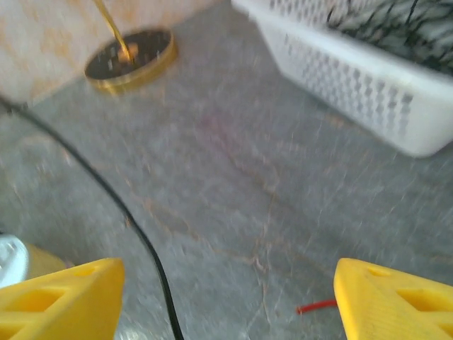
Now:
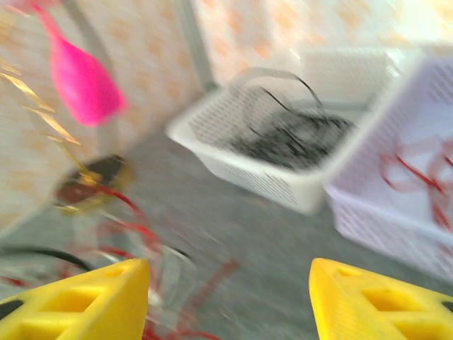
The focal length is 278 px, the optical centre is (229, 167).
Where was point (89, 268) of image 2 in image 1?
[110, 158]
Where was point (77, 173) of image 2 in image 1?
[114, 44]
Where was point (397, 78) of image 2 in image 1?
out of view
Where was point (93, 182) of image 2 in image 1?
[128, 57]
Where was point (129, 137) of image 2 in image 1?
[183, 9]
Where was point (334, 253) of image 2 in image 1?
[448, 228]
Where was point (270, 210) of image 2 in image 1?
[353, 137]
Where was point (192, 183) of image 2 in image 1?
[249, 79]
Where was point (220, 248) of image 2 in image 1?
[270, 174]
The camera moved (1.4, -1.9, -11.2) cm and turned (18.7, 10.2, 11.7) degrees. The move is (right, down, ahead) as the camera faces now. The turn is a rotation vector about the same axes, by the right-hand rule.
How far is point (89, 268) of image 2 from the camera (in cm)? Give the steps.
Same point in image 1: (110, 158)
Lens distortion: small
Corrected for the turn = (110, 158) rotated by (-18.7, -10.2, -11.7) degrees = (47, 290)
Shift in x = 47 - 89 = -42 px
Pixels from centre = 47 - 229 = -182 px
Depth = (focal length * move right - pixels from centre * move ahead) / shift = (278 * 1.4 - (-182) * (-11.2)) / (-42) = (389.2 - 2038.4) / (-42) = -1649.2 / (-42) = 39.3 cm
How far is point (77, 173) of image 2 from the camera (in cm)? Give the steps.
Same point in image 1: (114, 44)
Lens distortion: small
Corrected for the turn = (114, 44) rotated by (-18.7, -10.2, -11.7) degrees = (48, 165)
Shift in x = 48 - 77 = -29 px
Pixels from centre = 48 - 229 = -181 px
Depth = (focal length * move right - pixels from centre * move ahead) / shift = (278 * 1.4 - (-181) * (-11.2)) / (-29) = (389.2 - 2027.2) / (-29) = -1638 / (-29) = 56.5 cm
